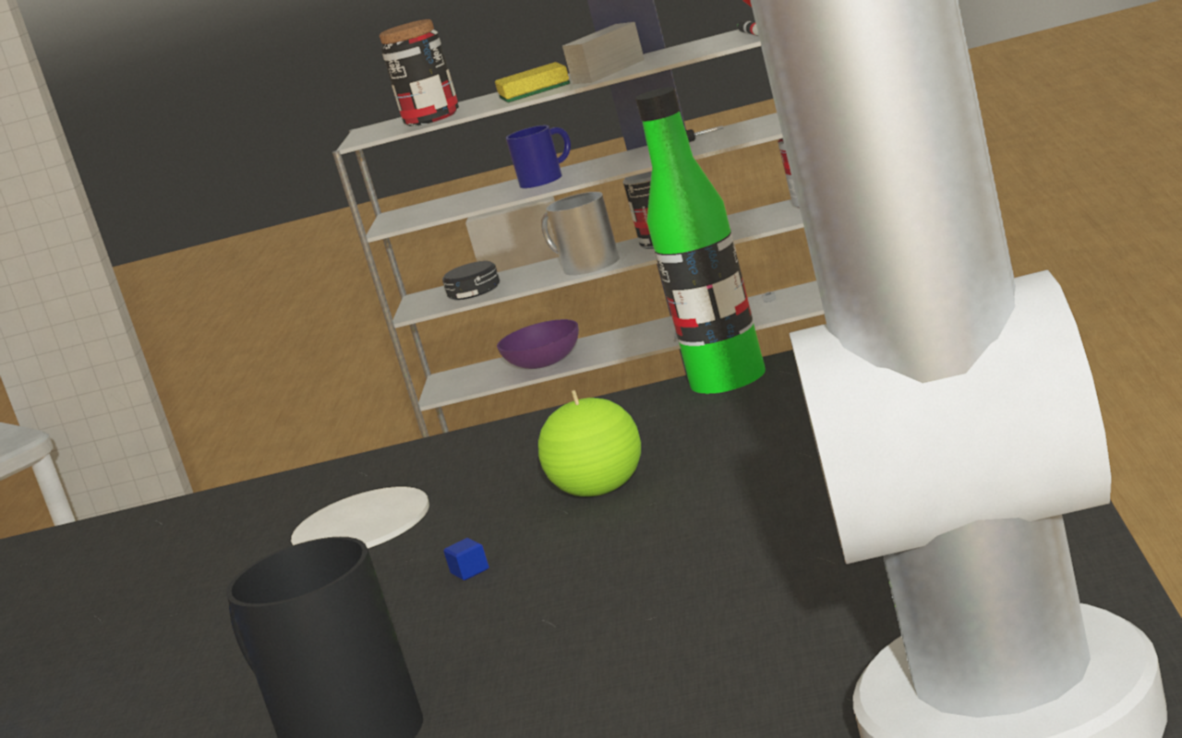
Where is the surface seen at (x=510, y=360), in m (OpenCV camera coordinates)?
(-0.124, -0.013, 2.843)

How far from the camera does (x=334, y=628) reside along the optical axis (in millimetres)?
982

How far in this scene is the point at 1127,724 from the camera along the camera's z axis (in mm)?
808

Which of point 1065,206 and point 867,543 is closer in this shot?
point 867,543

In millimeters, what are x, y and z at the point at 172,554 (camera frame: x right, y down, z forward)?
(-317, 141, 1399)

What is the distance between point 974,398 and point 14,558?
3.154 ft

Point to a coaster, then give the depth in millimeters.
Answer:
(367, 517), 1354 millimeters

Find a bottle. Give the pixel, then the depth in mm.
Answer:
[696,256], 1384 mm

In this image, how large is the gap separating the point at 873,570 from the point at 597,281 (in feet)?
10.693

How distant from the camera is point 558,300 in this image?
13.944 feet

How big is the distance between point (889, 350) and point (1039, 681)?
0.170m

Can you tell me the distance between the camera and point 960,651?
81.8cm

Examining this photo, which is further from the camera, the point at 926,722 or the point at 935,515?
the point at 926,722

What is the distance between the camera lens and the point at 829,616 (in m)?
1.030

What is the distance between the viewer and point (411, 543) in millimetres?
1294

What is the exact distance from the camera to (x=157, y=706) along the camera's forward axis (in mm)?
1152

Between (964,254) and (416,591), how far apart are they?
1.838 ft

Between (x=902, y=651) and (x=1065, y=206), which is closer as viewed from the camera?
(x=902, y=651)

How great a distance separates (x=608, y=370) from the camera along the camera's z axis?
3.676 m
